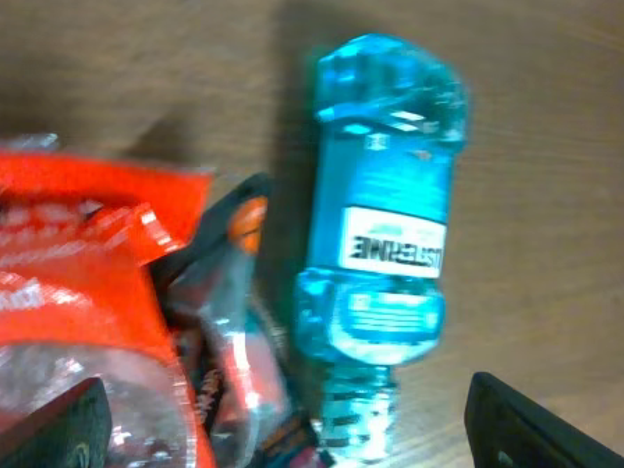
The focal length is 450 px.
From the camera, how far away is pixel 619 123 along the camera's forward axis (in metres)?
0.38

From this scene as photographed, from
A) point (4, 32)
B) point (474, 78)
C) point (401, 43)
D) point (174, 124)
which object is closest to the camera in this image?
point (4, 32)

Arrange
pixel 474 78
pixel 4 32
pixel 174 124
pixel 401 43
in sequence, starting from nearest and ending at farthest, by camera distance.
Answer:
pixel 4 32, pixel 174 124, pixel 401 43, pixel 474 78

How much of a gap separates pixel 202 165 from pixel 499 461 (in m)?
0.14

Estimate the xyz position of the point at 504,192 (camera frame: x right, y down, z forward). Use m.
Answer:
(0.122, -0.026, 0.292)

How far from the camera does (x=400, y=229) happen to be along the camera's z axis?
0.620 ft

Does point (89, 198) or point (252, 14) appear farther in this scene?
point (252, 14)

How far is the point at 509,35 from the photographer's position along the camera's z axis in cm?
28.7

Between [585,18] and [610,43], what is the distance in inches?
1.58

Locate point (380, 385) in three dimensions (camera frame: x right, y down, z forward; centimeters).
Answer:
(2.9, 6.5, 19.4)

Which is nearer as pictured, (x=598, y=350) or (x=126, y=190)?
(x=126, y=190)

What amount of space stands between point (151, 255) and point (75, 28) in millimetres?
88

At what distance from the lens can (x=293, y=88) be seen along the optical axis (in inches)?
7.90

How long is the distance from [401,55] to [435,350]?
16.1cm

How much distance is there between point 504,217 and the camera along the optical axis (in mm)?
293

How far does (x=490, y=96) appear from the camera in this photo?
0.917 feet

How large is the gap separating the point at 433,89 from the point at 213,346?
140 mm

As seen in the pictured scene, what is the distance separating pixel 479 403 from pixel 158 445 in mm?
87

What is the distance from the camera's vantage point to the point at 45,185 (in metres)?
0.11

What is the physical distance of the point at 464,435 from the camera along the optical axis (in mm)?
280

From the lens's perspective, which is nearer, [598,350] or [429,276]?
[429,276]

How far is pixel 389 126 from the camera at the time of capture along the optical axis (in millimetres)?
186

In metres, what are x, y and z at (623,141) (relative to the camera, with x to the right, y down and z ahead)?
(0.256, -0.076, 0.381)
